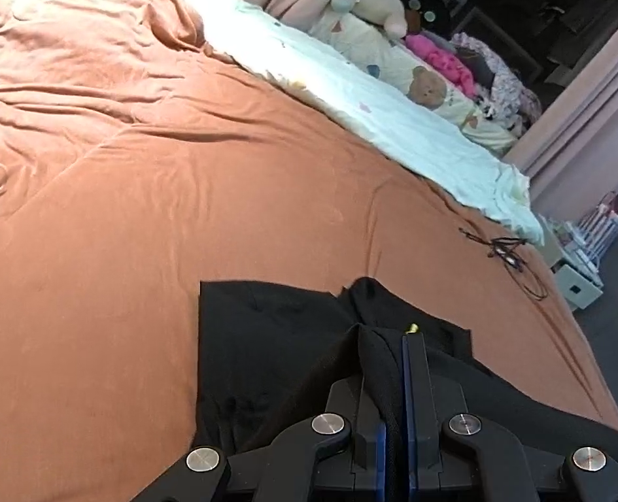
Operator: Can you estimate how far the spot at x=554, y=322 is from the spot at x=558, y=47?
1: 304 cm
2: 170 cm
Robot: 2
Operator: Between the spot at x=170, y=368 and the spot at x=435, y=232, what's closest to the camera?
1: the spot at x=435, y=232
2: the spot at x=170, y=368
Robot: 2
Operator: Could you check which is nearer to the camera, the spot at x=373, y=130 or the spot at x=344, y=248?
1: the spot at x=344, y=248
2: the spot at x=373, y=130
Robot: 1
Operator: Depth of the spot at x=558, y=47 from the viewer?
1: 256 cm
2: 168 cm
3: 110 cm
Robot: 2
Operator: What's farther from the viewpoint: the spot at x=444, y=75 or the spot at x=554, y=322?
1: the spot at x=444, y=75
2: the spot at x=554, y=322
Robot: 1
Operator: Not the pixel distance, the real one: how far is the spot at x=435, y=232 from the spot at x=170, y=368?
1: 71 cm
2: 35 cm
Robot: 1
